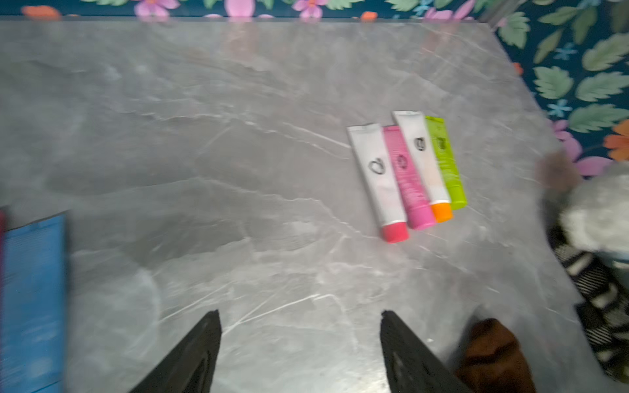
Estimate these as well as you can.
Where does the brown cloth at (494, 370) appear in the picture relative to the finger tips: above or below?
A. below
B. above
A
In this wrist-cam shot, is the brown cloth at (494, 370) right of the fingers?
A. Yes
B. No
A
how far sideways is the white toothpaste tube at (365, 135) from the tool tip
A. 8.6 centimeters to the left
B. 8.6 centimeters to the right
B
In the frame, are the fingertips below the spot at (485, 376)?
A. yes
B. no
B
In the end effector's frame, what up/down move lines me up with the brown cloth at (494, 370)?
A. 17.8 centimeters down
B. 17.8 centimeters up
A
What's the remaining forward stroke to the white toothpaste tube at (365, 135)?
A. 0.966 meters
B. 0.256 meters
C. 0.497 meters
B
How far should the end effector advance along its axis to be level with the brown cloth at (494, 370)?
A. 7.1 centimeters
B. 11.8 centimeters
A
